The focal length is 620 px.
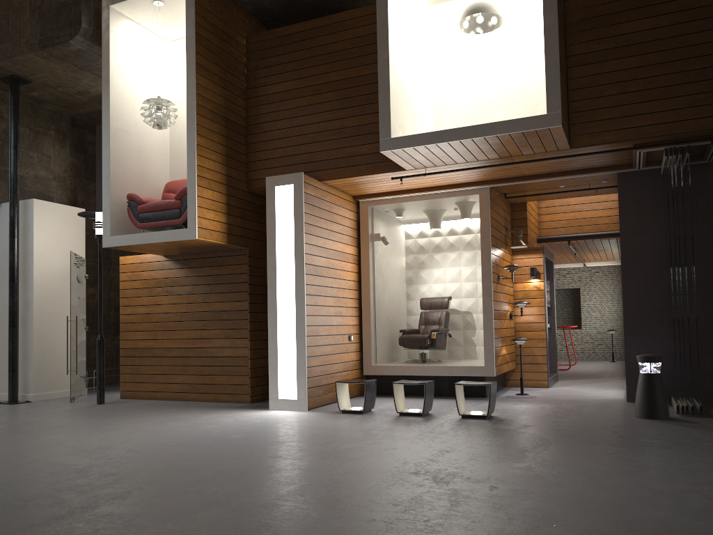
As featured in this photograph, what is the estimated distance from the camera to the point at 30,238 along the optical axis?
32.1 ft

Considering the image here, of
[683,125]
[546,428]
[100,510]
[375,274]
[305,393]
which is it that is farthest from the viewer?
[375,274]

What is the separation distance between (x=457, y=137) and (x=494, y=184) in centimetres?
203

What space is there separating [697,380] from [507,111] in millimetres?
4079

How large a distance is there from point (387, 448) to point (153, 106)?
5937mm

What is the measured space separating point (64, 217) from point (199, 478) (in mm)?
7476

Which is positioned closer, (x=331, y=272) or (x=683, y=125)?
(x=683, y=125)

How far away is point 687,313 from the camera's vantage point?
6809 millimetres

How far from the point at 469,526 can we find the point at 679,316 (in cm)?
508

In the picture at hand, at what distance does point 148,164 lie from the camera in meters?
9.17

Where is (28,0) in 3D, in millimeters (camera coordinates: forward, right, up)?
(8887, -4731, 4292)

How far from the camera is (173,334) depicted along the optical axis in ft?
30.8

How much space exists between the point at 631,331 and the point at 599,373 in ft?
15.9

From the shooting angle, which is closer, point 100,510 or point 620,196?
point 100,510

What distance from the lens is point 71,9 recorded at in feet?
28.0

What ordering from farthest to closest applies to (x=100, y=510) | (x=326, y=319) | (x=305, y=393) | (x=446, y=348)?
(x=446, y=348), (x=326, y=319), (x=305, y=393), (x=100, y=510)

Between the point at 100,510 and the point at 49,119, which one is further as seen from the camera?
the point at 49,119

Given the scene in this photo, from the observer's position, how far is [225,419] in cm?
733

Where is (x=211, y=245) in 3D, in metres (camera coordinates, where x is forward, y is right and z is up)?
(8.52, -2.01, 0.73)

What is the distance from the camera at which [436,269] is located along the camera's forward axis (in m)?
10.8

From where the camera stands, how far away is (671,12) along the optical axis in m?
6.76

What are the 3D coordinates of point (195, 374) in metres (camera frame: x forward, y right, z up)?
(9.20, -2.41, -1.13)

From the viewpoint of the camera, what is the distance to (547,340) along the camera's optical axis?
10074 mm
